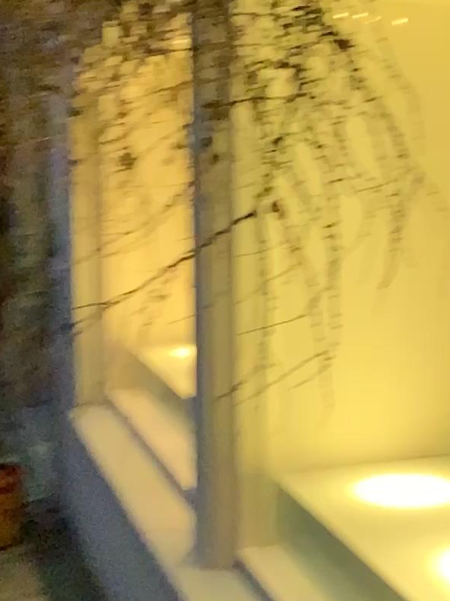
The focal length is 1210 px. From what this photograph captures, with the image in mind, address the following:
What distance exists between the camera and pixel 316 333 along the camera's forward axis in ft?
8.90

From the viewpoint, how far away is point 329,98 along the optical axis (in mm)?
1988

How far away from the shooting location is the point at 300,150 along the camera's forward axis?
2.03 metres

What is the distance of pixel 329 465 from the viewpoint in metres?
2.81

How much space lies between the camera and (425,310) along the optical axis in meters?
2.73

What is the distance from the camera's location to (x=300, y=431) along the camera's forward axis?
2.79 meters

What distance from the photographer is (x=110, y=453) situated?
367 cm

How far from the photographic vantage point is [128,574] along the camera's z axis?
10.7ft

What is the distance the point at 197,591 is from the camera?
2697mm
